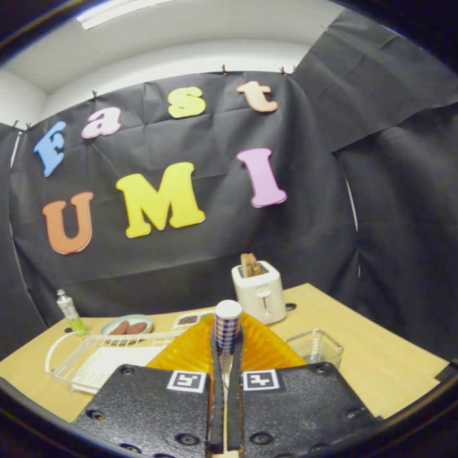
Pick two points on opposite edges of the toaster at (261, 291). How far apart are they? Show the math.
Real size: about 12.4 cm
Edge pixels: (237, 298), (282, 287)
Size in pixels = sqrt((282 - 237)^2 + (298 - 287)^2) = 46 px
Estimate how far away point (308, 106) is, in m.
0.844
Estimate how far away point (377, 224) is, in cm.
73.4
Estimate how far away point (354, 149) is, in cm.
72.8
